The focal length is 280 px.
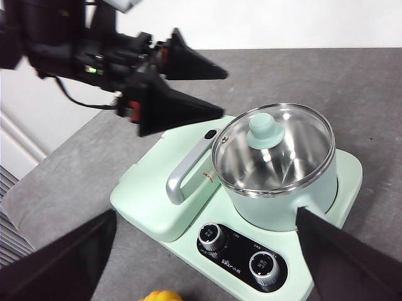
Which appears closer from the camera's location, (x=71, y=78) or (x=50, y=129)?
(x=71, y=78)

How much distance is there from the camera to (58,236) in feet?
1.97

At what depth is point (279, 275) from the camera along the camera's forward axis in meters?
0.33

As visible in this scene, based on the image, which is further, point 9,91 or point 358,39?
point 9,91

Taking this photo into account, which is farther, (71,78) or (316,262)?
(71,78)

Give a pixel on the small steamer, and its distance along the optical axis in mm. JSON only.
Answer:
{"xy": [283, 201], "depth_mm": 325}

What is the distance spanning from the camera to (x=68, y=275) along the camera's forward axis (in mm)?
87

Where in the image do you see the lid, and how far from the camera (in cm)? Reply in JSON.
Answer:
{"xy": [273, 151], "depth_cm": 34.7}

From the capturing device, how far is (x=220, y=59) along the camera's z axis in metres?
0.91

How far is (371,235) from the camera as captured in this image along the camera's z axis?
1.263 feet

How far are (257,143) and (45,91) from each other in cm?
134.3

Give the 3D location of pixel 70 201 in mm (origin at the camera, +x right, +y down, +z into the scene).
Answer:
(-319, 121, 670)

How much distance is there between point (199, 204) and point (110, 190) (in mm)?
296

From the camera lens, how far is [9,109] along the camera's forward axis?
1303 mm

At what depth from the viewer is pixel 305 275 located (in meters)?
0.33

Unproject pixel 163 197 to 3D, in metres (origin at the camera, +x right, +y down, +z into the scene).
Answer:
(-0.067, 0.075, 0.444)

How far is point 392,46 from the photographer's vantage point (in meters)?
0.64

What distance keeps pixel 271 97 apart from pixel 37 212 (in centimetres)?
62.8

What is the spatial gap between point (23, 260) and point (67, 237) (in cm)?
1.5
